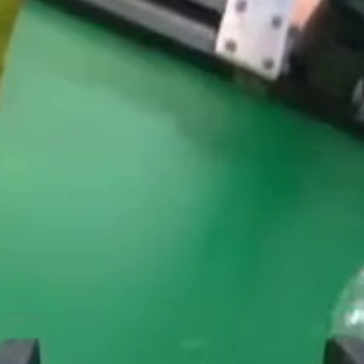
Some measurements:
For the surface at (3, 142) versus the surface at (116, 71), closer to the camera is the surface at (3, 142).
The range from the camera to the surface at (133, 125) is 503 mm.
The surface at (323, 306) has a depth from the camera of 469 mm.
Judging by eye, the surface at (69, 59) is 520 mm from the camera.
